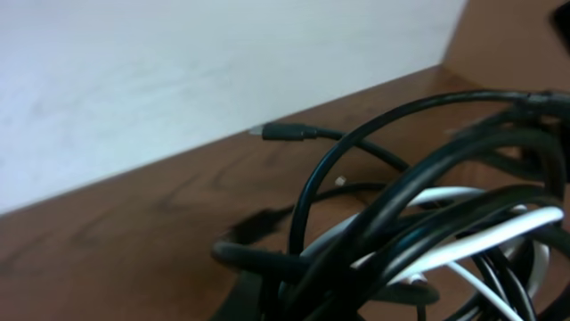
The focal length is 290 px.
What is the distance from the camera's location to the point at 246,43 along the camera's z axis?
481 mm

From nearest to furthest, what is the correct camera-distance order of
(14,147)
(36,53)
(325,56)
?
(36,53)
(14,147)
(325,56)

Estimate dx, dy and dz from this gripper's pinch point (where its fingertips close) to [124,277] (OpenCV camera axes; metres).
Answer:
(-0.207, 0.115, 0.271)

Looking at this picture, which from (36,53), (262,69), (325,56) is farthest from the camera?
(325,56)

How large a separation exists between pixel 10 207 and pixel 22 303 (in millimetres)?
160

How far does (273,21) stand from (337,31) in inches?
6.25

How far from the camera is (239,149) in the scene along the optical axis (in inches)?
22.01

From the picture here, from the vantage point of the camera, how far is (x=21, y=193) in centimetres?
41.7

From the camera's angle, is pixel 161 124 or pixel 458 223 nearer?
pixel 458 223

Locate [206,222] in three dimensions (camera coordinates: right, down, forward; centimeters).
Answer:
(-12.2, 9.3, 43.6)

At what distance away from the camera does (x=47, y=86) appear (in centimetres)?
35.7

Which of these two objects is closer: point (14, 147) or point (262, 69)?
point (14, 147)

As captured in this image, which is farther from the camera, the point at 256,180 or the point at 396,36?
the point at 396,36

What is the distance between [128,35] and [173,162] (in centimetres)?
22.1

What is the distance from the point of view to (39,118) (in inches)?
14.67

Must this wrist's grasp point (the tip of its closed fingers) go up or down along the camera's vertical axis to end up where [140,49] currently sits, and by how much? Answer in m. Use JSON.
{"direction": "up", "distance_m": 0.186}

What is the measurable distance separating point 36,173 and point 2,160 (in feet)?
0.135

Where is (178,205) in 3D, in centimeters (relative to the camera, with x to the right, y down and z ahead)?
(-17.0, 7.0, 45.3)

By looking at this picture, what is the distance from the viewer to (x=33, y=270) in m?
0.363

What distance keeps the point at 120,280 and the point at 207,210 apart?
0.469 ft

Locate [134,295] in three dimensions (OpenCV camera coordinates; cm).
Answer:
(-18.7, 16.5, 35.2)

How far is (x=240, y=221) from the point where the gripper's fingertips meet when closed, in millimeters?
358

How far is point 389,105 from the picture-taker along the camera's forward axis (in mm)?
718

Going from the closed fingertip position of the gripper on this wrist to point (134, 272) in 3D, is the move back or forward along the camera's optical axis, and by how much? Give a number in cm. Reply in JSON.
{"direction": "forward", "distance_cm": 27.7}

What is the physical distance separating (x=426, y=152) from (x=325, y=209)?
0.905 feet

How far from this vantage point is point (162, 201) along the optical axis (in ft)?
1.497

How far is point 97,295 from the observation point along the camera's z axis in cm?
34.9
